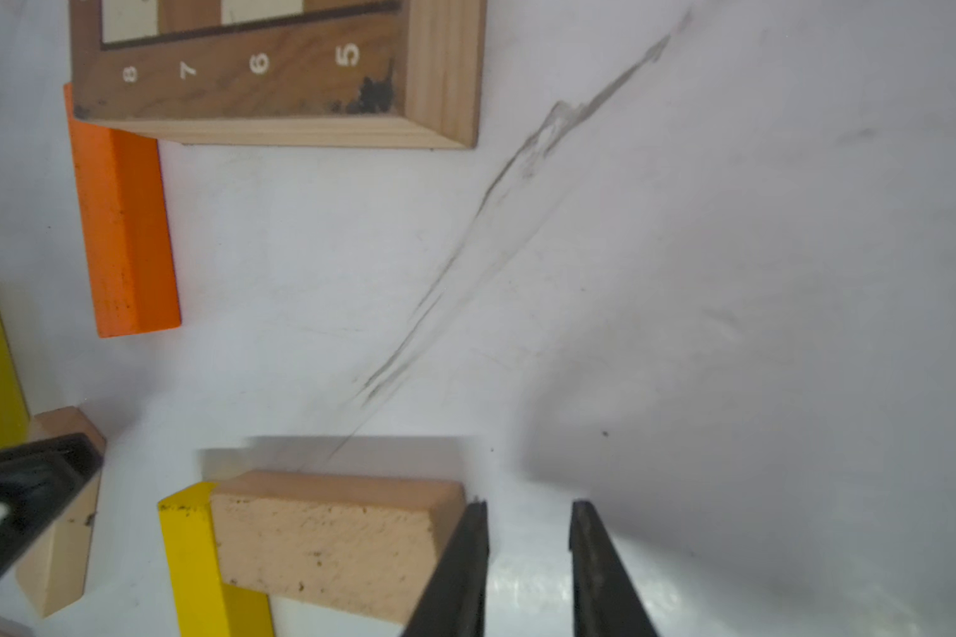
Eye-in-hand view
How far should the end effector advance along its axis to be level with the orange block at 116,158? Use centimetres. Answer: 8.2 centimetres.
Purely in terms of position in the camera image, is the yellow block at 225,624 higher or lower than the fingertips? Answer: Lower.
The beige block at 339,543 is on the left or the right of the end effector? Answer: Left.
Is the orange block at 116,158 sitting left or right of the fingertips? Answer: Left.
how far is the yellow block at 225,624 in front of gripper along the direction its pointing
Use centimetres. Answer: 1.2 centimetres.
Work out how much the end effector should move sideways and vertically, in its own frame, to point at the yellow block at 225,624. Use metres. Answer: 0.095 metres left, then 0.060 metres down.
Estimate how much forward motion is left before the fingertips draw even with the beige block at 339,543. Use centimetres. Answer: 0.8 centimetres.
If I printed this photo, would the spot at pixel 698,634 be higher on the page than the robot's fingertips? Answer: No.
